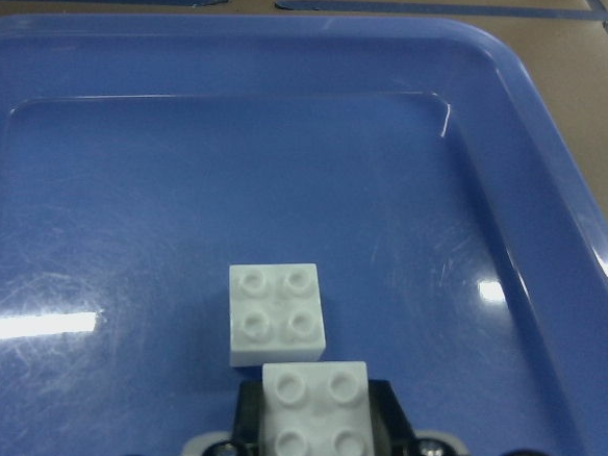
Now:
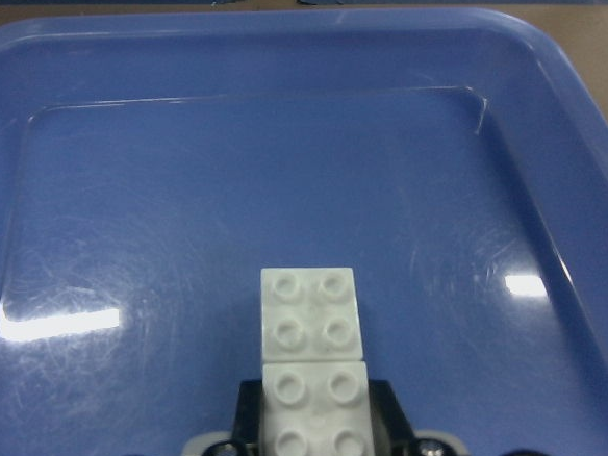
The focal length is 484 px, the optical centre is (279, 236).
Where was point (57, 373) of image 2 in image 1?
[32, 353]
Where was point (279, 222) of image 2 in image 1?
[249, 215]
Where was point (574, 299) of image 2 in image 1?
[522, 293]
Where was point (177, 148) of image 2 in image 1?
[154, 143]
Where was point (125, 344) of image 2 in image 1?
[98, 327]
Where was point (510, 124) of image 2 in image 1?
[471, 129]
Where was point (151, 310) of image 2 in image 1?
[124, 296]
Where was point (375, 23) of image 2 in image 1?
[346, 30]
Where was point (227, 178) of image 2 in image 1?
[201, 173]
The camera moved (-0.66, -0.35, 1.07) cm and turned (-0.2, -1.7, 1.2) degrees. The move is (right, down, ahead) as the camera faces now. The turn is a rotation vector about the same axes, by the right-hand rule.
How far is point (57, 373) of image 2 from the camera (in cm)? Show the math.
In image 1: (32, 353)
Lens distortion: small
Corrected for the turn = (32, 353) rotated by (0.2, 1.7, -1.2) degrees = (52, 354)
Parallax in y = 354 - 373 = -19 px
Pixels from centre = 354 - 236 = 118 px
Depth = (focal length * move down - pixels from centre * move ahead) / parallax = (484 * (-0.35) - 118 * 1.07) / (-19) = (-169.4 - 126.26) / (-19) = -295.66 / (-19) = 15.6 cm
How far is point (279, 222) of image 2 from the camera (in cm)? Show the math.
In image 1: (249, 215)
Lens distortion: small
Corrected for the turn = (249, 215) rotated by (0.2, 1.7, -1.2) degrees = (263, 214)
Parallax in x = 263 - 279 = -16 px
Pixels from centre = 263 - 279 = -16 px
Depth = (focal length * move right - pixels from centre * move ahead) / parallax = (484 * (-0.66) - (-16) * 1.07) / (-16) = (-319.44 - (-17.12)) / (-16) = -302.32 / (-16) = 18.9 cm
